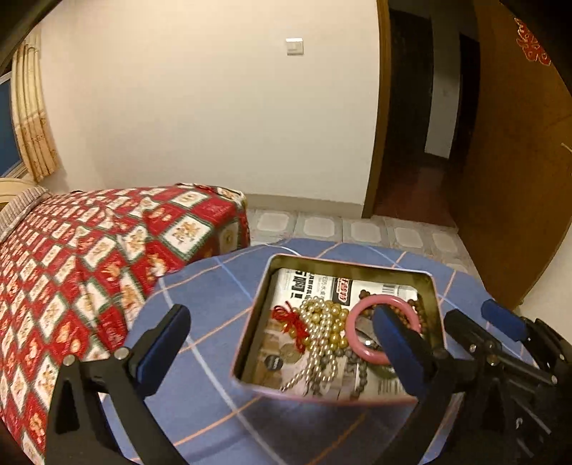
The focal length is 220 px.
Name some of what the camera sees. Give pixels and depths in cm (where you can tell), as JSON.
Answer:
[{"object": "red tassel", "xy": [290, 320], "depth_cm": 22.0}, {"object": "pink-rimmed metal tin", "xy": [260, 308]}, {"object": "open wooden door", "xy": [511, 179]}, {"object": "pink bangle", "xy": [372, 352]}, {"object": "pearl strand", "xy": [324, 333]}, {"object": "red patterned cover", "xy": [89, 250]}]

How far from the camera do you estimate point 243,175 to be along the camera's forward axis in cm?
134.9

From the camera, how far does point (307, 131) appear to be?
108.7 centimetres

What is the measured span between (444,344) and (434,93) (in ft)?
10.02

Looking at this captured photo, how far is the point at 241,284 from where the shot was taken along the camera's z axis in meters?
0.28

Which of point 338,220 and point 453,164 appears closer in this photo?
point 338,220

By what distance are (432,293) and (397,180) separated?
2.01m

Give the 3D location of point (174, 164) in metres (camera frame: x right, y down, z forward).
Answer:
(-0.751, -0.564, 1.361)

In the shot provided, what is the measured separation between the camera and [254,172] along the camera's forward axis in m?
1.32

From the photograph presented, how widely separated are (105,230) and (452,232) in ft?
6.12

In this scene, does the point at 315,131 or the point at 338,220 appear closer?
the point at 315,131

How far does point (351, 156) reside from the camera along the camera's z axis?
1134mm

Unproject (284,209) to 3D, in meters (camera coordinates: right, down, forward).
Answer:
(0.031, -0.234, 1.461)

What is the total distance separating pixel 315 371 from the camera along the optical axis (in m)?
0.19

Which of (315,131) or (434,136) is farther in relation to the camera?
(434,136)

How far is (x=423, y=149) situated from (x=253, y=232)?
2.53 meters

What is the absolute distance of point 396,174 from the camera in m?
1.94

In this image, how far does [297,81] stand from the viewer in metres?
0.91
